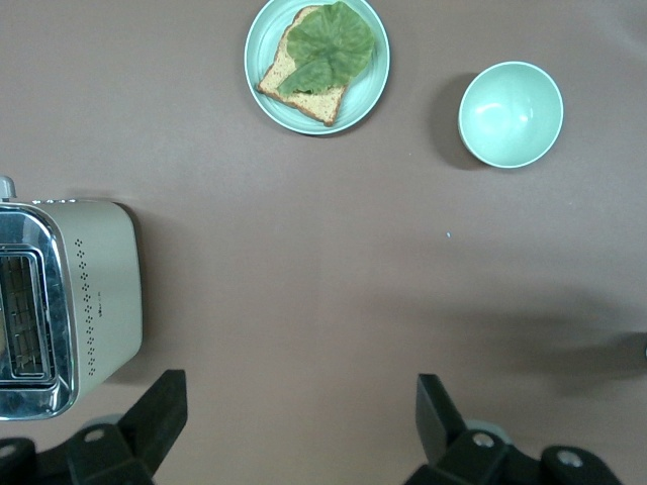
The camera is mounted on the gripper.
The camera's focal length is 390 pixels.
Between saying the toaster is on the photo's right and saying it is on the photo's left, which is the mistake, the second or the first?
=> The first
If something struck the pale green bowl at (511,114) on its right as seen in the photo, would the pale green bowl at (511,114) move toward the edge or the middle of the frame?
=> The middle
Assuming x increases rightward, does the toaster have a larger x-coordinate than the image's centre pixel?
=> No
